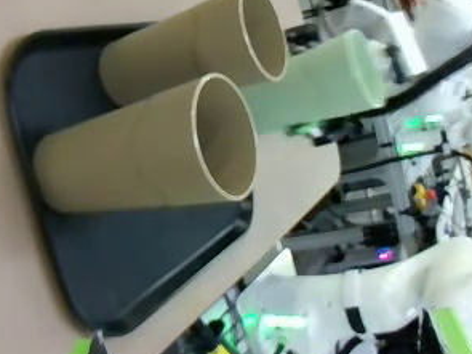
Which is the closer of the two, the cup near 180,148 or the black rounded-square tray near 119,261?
The cup.
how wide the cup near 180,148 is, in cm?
6.5 cm.
